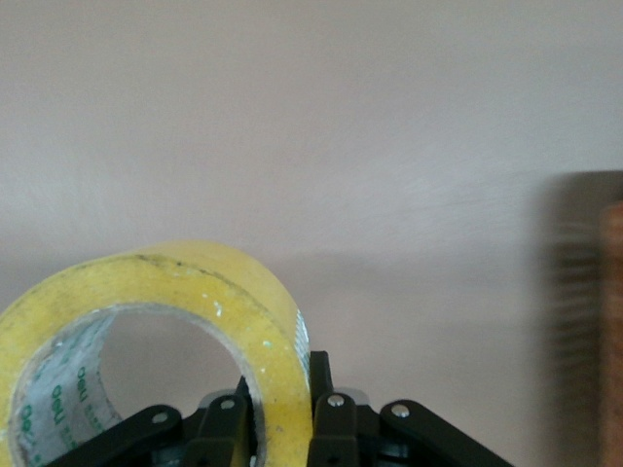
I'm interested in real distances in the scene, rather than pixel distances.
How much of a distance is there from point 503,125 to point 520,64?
0.048 m

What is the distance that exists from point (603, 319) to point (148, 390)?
1.115 feet

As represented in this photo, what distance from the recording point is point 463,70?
0.920ft

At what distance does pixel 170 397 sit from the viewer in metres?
0.271

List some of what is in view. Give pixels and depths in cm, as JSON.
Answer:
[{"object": "roll", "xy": [146, 341], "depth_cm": 27.0}]

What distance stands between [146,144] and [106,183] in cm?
4.0

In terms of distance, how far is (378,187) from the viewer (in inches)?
10.95

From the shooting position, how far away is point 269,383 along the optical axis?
0.116 meters

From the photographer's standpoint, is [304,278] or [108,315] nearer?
[108,315]

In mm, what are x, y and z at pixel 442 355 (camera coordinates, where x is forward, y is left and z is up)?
(281, -96, -90)

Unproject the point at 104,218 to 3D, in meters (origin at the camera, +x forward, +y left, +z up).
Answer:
(0.268, 0.150, 0.012)

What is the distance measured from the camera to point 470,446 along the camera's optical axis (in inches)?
3.72

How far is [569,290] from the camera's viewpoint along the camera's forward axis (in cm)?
28.2

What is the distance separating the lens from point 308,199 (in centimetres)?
27.6

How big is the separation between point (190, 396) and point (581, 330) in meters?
0.296

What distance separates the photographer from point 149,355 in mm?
270

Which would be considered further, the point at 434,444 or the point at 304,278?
the point at 304,278

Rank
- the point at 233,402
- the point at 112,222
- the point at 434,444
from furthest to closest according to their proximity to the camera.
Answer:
the point at 112,222
the point at 233,402
the point at 434,444
